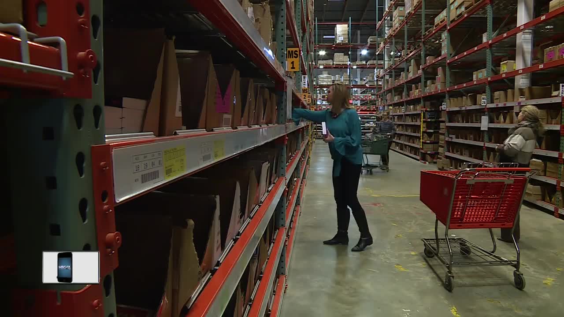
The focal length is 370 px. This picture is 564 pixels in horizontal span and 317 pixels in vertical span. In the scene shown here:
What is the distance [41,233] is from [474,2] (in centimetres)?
838

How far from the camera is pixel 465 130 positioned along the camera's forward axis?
791 centimetres

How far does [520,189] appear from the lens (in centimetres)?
286

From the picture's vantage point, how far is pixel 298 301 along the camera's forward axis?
2.58 meters

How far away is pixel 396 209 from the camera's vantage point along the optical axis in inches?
204

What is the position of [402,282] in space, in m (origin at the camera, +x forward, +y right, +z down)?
(2.87, 0.94, 0.97)

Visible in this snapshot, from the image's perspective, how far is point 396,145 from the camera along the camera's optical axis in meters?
14.8

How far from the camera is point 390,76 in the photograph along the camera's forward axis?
1659 centimetres

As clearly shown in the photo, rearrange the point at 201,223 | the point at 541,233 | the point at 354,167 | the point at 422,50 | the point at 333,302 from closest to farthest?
the point at 201,223
the point at 333,302
the point at 354,167
the point at 541,233
the point at 422,50

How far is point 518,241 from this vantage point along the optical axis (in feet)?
11.6

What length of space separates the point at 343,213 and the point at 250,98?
221 cm

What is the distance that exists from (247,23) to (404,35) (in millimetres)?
13079

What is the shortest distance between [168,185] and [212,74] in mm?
532

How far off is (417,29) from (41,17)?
13389 mm

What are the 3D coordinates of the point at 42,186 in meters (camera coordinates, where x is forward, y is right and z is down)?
(0.41, -0.27, 0.03)

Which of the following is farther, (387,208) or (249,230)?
(387,208)

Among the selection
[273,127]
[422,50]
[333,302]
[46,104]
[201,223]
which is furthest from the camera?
[422,50]

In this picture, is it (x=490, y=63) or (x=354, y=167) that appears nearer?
(x=354, y=167)

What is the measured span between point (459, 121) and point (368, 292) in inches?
260

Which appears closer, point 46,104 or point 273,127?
point 46,104

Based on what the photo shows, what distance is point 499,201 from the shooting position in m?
2.89

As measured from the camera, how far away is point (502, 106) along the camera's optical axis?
612 cm

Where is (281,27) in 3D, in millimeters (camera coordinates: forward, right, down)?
(2375, -4, -848)
